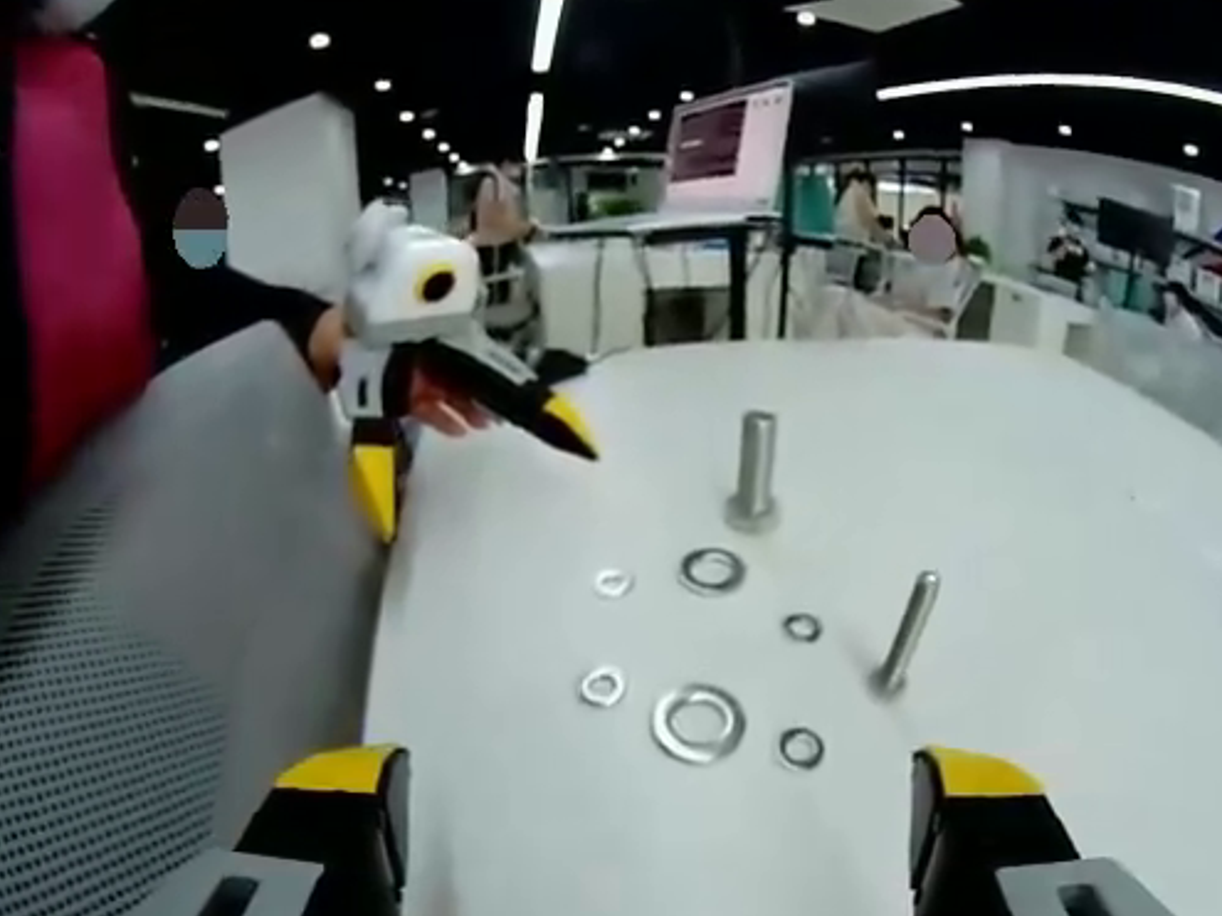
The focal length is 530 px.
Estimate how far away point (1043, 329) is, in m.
2.472
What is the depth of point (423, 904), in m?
0.128
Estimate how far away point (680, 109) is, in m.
0.807
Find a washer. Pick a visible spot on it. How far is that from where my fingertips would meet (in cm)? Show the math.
Where the fingertips would meet: pixel (652, 768), depth ≈ 12.5 cm
Washer: pixel (682, 749), depth ≈ 18.3 cm
Ahead = object depth − fingertip depth = 18.3 − 12.5 = 5.8 cm
Right of the fingertips ≈ 1.3 cm
Down from the fingertips ≈ 2.0 cm
Total distance = √(ahead² + right² + down²) = √(5.8² + 1.3² + 2.0²) = 6.3 cm
